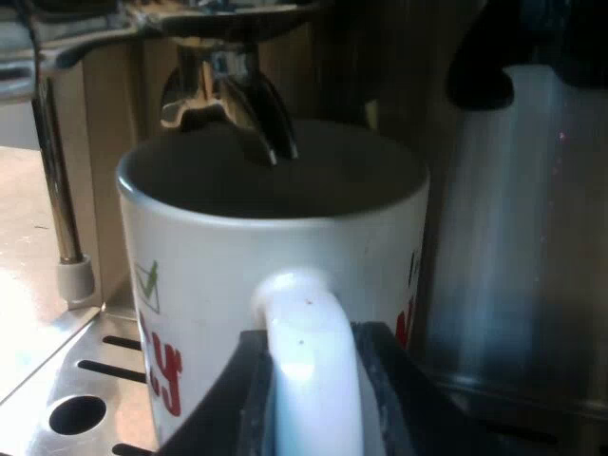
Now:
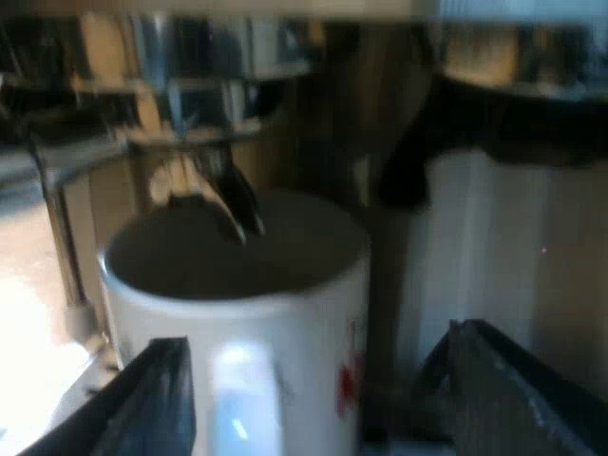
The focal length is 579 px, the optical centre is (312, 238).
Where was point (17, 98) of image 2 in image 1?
out of view
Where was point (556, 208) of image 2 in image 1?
out of view
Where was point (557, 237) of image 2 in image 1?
out of view
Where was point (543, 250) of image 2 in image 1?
out of view
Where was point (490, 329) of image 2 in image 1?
on the gripper
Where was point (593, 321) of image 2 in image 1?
out of view
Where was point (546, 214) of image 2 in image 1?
out of view
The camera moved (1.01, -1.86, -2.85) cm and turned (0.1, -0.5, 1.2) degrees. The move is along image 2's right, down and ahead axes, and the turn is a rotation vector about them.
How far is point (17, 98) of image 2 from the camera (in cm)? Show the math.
Match in image 1: out of view, so can't triangulate
Depth by eye ≈ 13.1 cm
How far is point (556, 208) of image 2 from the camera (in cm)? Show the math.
Match in image 1: out of view, so can't triangulate
Depth by eye ≈ 18.8 cm
